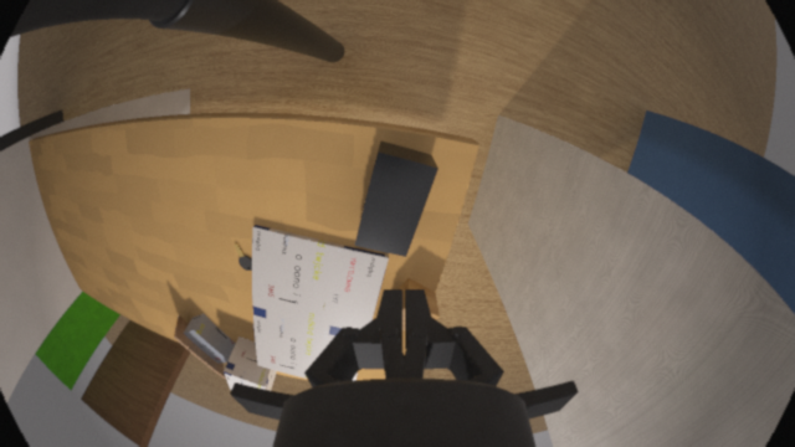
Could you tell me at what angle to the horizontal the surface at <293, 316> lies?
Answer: ~11°
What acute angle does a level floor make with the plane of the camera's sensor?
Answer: ~29°
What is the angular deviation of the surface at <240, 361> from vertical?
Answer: ~0°
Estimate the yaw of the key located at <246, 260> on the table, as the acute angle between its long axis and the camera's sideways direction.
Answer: ~88°
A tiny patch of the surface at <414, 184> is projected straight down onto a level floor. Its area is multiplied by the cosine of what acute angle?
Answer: ~0°
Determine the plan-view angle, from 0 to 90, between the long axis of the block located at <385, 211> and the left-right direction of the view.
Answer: ~74°
